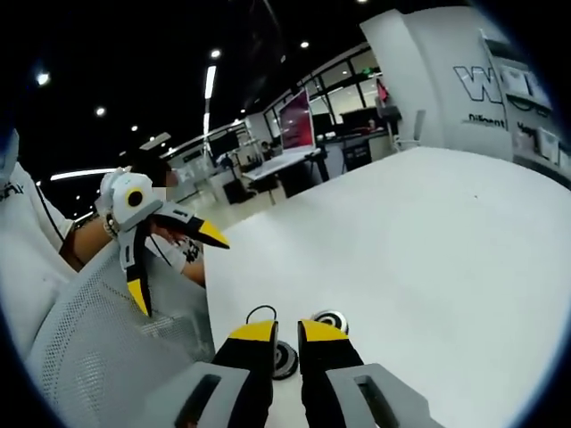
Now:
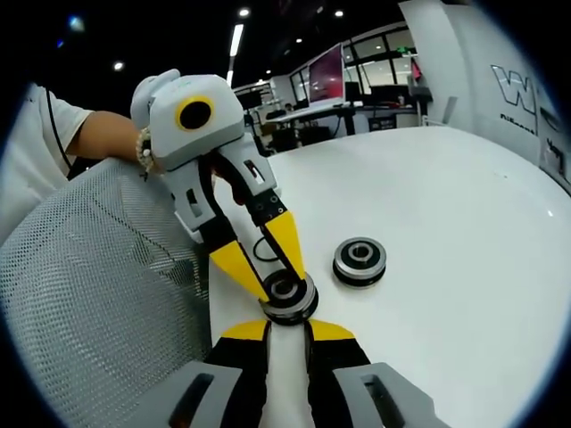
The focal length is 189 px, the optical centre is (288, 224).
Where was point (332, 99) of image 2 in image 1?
[303, 147]
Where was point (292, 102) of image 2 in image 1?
[268, 139]
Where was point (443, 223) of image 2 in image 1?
[404, 276]
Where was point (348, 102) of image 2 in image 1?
[318, 148]
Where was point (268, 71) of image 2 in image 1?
[242, 111]
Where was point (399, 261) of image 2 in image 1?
[361, 320]
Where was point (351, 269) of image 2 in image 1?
hidden
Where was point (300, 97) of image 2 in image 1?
[275, 134]
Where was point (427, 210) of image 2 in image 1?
[390, 265]
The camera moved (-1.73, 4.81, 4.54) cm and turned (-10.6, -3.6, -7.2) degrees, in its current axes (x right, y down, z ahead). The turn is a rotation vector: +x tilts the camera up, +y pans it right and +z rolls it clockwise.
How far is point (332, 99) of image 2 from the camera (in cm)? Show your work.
Match in image 1: (303, 147)
Lens distortion: too large to triangulate
Estimated depth ≈ 56.0 cm
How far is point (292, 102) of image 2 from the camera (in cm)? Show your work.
Match in image 1: (268, 139)
Lens distortion: too large to triangulate
Estimated depth ≈ 397.9 cm
